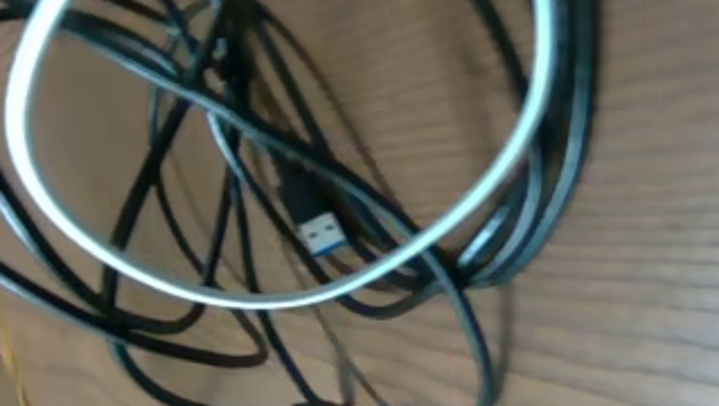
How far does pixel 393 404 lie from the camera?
26.2 cm

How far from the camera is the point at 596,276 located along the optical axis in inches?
6.82

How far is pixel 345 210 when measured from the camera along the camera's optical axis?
0.247 m

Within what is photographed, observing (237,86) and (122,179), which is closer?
(237,86)

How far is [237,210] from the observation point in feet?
1.045

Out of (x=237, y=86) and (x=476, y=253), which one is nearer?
(x=476, y=253)

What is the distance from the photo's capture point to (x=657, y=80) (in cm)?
14.7

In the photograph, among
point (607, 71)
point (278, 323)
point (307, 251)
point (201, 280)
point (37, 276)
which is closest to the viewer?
point (607, 71)

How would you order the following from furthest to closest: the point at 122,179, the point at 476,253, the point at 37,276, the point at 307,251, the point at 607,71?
1. the point at 37,276
2. the point at 122,179
3. the point at 307,251
4. the point at 476,253
5. the point at 607,71

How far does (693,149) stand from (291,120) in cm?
15.5

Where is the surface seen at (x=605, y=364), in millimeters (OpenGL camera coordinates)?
(62, -41, -178)

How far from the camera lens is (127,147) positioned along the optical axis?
16.07 inches

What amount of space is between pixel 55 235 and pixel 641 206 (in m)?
0.520

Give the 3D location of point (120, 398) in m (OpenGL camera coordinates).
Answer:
(-0.177, -0.147, -0.566)

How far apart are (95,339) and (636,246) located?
0.497 metres

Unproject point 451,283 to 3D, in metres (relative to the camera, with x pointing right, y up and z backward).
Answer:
(0.025, -0.021, -0.193)

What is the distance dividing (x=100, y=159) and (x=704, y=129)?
38.0cm

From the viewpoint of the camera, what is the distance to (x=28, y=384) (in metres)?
0.881

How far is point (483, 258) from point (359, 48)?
78 mm

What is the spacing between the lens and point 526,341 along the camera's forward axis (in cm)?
19.8

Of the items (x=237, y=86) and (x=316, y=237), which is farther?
(x=237, y=86)

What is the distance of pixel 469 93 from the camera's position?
192 millimetres

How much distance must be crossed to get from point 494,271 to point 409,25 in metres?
0.072
